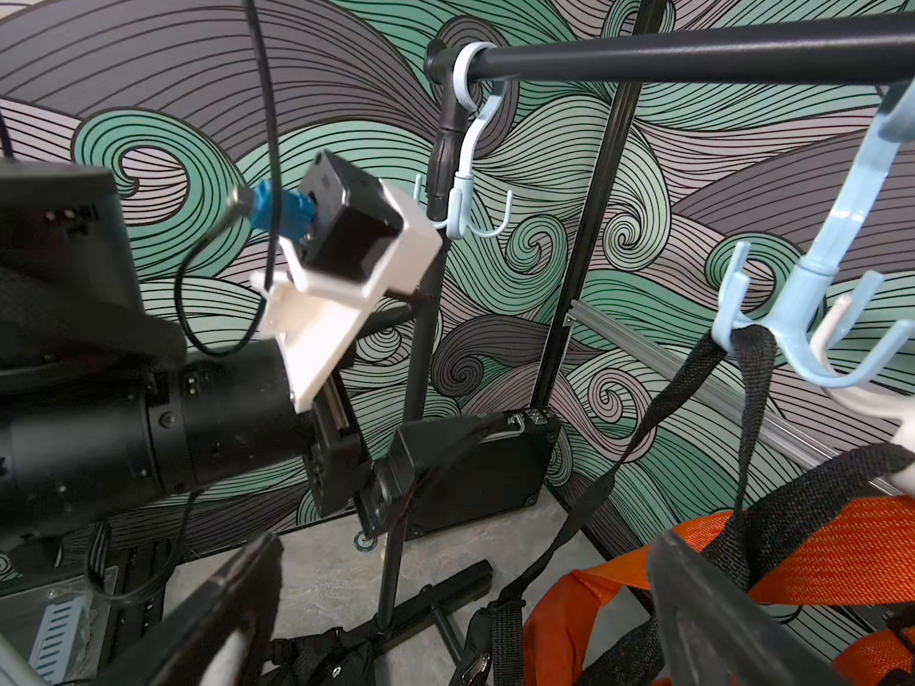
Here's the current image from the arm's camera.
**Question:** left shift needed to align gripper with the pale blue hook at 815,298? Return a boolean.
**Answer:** False

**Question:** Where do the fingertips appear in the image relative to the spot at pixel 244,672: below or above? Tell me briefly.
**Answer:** The fingertips appear above the spot at pixel 244,672 in the image.

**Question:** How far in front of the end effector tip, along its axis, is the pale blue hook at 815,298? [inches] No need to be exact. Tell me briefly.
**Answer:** The pale blue hook at 815,298: 3 in.

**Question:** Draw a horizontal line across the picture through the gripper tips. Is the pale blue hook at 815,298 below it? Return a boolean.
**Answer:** False.

